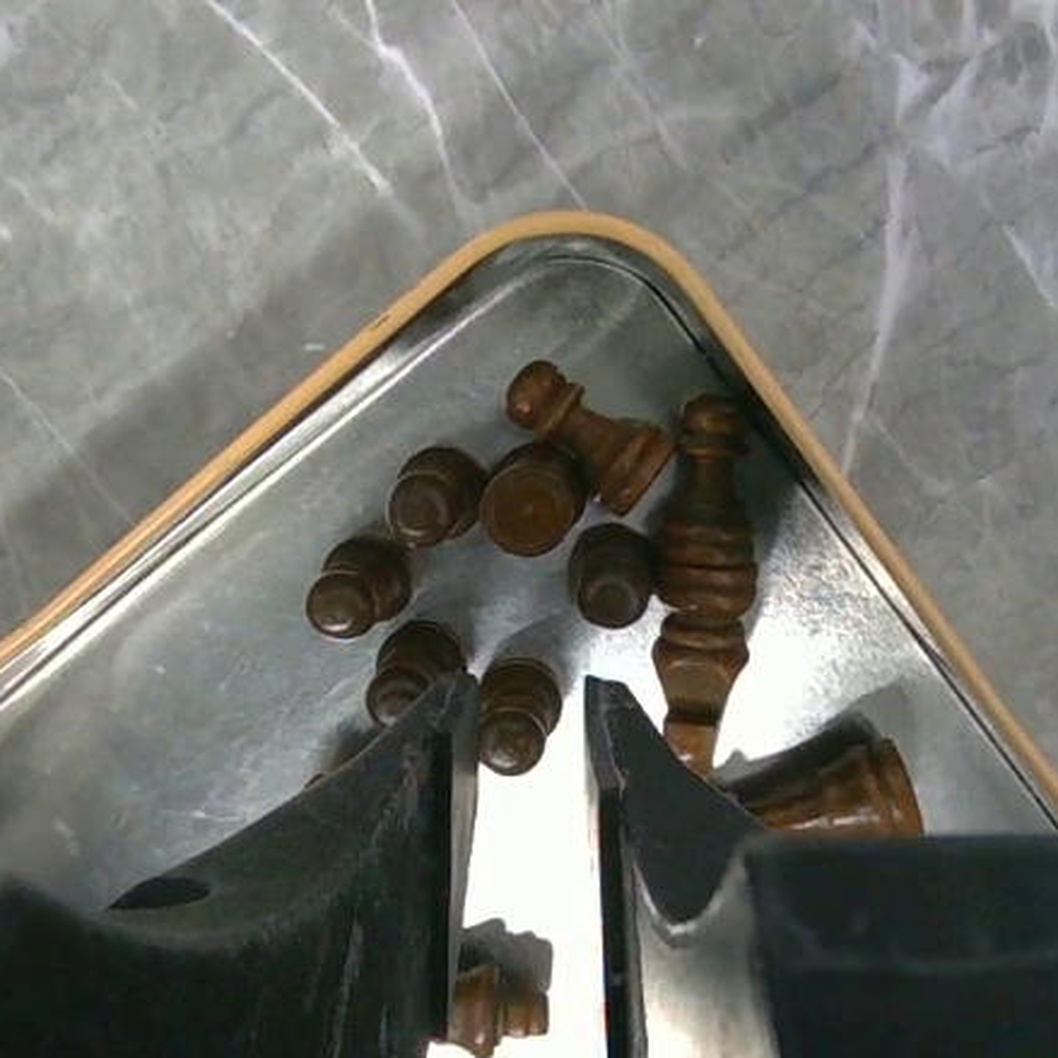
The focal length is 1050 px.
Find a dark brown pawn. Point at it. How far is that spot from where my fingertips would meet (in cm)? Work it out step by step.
Where the fingertips would meet: pixel (530, 705), depth ≈ 14.9 cm
Dark brown pawn: pixel (618, 447), depth ≈ 16.6 cm
Forward = object depth − fingertip depth = 16.6 − 14.9 = 1.7 cm
Right of the fingertips ≈ 1.3 cm
Down from the fingertips ≈ -3.9 cm
Straight-line distance = √(forward² + right² + down²) = √(1.7² + 1.3² + (-3.9)²) = 4.4 cm
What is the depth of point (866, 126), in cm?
17.4
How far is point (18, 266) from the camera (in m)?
0.182
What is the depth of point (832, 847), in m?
0.035
